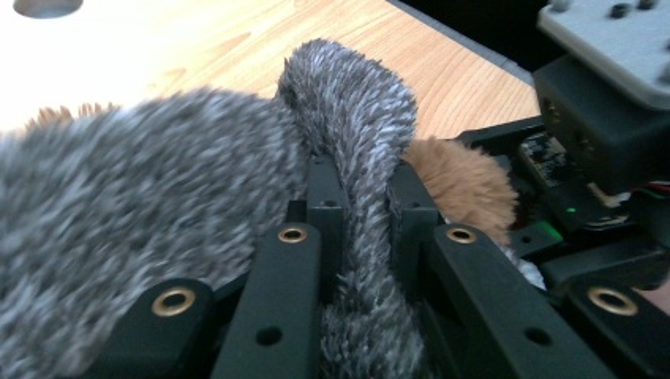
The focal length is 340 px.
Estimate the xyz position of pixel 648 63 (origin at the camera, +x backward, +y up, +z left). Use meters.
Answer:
(-0.085, 0.031, -0.078)

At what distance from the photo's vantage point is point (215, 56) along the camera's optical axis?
0.941 feet

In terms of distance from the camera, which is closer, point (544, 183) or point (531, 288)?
point (531, 288)

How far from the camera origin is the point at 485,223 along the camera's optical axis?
0.363ft

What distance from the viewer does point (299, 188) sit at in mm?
117

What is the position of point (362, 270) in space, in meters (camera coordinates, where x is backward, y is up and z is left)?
(-0.085, -0.020, -0.007)

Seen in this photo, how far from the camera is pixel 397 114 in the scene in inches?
4.08

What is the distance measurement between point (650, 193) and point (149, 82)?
0.30 m

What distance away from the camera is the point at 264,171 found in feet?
0.36

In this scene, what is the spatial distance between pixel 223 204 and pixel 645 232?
0.13 meters

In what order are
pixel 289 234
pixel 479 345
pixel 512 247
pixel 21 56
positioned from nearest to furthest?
pixel 479 345
pixel 289 234
pixel 512 247
pixel 21 56

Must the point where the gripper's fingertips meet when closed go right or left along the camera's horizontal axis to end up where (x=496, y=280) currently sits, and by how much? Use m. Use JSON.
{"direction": "right", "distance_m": 0.025}

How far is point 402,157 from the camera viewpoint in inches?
4.48

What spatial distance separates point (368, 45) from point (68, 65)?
0.813 feet

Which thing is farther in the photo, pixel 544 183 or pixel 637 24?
pixel 544 183

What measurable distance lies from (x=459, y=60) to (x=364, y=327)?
32.1cm

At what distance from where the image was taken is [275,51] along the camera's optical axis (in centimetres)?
30.2

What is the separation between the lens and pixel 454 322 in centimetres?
7.1

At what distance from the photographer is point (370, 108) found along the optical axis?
0.10 meters

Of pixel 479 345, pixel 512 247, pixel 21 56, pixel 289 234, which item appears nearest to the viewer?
pixel 479 345

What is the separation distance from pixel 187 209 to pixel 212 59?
222 millimetres

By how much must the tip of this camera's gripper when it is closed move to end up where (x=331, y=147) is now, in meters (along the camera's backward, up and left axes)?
(-0.004, 0.009, 0.006)

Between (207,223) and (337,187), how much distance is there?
4.3 cm

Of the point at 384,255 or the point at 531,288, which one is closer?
the point at 531,288

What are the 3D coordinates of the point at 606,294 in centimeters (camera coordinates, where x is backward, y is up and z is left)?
(-6.1, -1.9, -4.8)

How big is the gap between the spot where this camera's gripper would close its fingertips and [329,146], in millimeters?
12

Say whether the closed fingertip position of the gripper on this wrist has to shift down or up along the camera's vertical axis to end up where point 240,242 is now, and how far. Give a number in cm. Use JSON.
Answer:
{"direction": "down", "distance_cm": 2.1}
